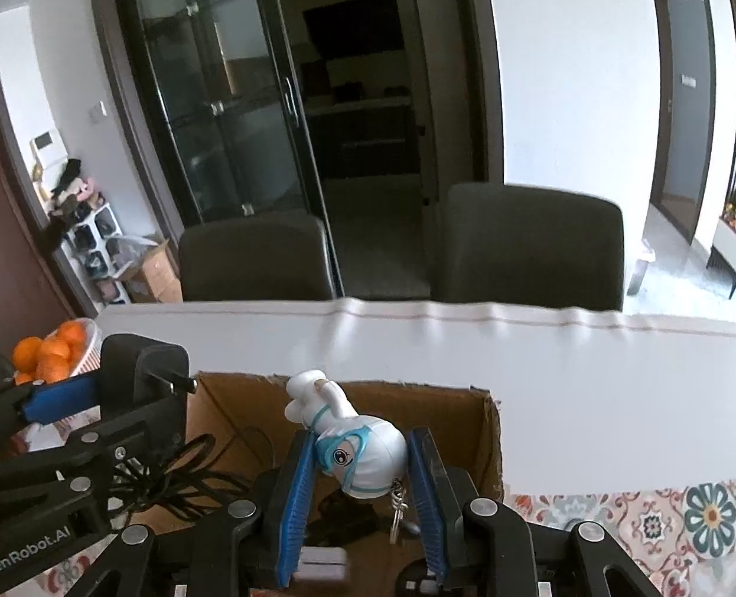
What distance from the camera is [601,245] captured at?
575 millimetres

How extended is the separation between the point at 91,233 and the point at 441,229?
1706 mm

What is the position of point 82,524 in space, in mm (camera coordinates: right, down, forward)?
(-79, 59, 62)

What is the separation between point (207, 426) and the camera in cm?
27.5

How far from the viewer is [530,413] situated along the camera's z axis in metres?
0.364

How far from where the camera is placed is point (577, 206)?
0.580m

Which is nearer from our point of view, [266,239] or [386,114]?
[266,239]

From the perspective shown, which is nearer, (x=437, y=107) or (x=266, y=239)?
(x=266, y=239)

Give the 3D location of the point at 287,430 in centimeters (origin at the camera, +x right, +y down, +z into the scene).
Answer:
(-6.9, 11.2, 29.1)

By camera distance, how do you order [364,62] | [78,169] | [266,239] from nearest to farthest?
[266,239] < [78,169] < [364,62]

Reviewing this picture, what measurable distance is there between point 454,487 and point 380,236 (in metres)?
2.283

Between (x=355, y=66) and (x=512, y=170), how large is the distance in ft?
7.917

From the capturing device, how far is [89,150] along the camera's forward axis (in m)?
1.361

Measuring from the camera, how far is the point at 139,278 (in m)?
1.576

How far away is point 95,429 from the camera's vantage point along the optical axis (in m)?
0.096

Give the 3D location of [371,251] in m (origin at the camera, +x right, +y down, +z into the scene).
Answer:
(0.020, -0.281, 2.169)

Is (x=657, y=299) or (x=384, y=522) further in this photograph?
(x=657, y=299)

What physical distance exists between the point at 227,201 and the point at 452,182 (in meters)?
1.021

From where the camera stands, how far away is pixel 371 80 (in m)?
2.856

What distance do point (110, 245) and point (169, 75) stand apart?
91.0 cm

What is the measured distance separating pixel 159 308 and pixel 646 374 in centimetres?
86.5

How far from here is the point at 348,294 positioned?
184.5 cm

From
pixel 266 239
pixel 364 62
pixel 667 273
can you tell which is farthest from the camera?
pixel 364 62
